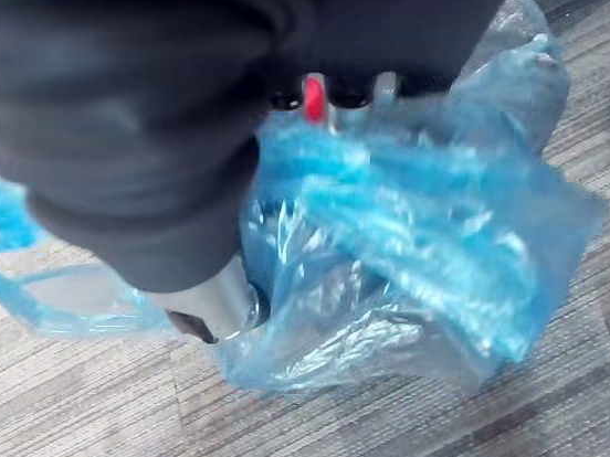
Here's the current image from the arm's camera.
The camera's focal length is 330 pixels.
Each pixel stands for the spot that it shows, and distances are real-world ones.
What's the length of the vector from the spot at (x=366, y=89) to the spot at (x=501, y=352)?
roughly 0.085 m
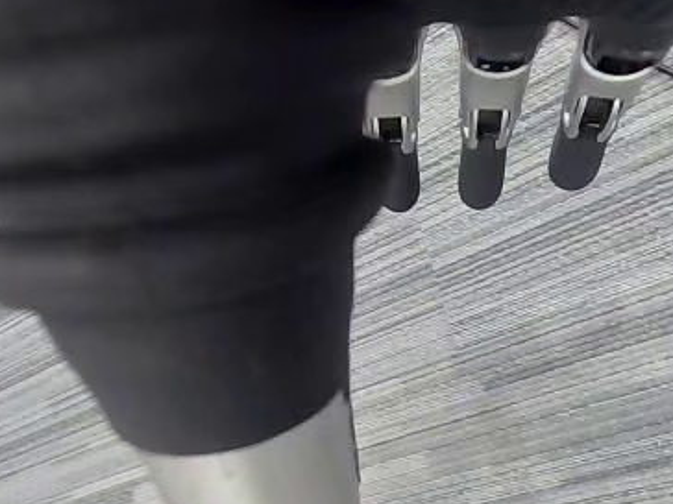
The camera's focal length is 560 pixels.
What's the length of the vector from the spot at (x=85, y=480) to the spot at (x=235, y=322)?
roughly 0.962 m
